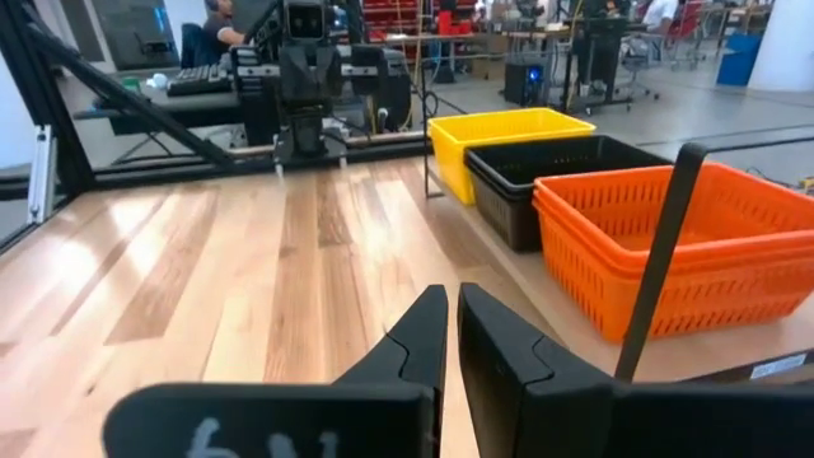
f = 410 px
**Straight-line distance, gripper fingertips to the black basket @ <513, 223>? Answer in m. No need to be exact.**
The gap is 0.25 metres.

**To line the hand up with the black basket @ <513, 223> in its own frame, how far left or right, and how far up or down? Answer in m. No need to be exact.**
It's 0.07 metres right and 0.06 metres down in the gripper's frame.

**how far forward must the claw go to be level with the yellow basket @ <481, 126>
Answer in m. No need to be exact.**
Roughly 0.43 metres ahead of the tips.

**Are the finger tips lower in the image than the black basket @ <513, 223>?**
Yes.

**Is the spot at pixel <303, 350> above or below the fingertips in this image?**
In the image, the spot at pixel <303, 350> is below the fingertips.

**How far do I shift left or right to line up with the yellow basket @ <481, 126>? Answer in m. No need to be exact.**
Estimate: 0.07 metres right.

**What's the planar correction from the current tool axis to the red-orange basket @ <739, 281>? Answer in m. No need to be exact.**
You'd move 0.19 metres right and 0.06 metres down.

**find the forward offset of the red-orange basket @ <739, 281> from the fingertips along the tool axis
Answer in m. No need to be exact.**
About 0.12 metres along the axis.

